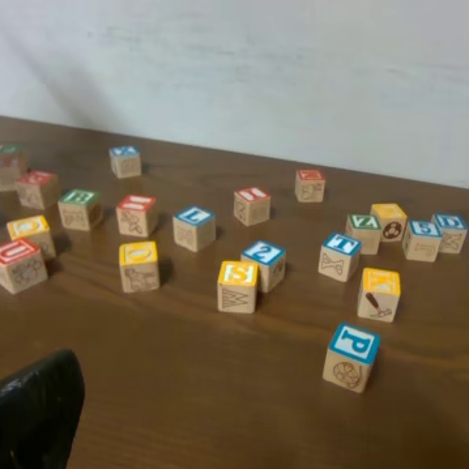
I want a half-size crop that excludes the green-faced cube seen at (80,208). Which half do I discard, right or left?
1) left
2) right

1

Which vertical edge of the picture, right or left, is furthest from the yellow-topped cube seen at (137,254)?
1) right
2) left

1

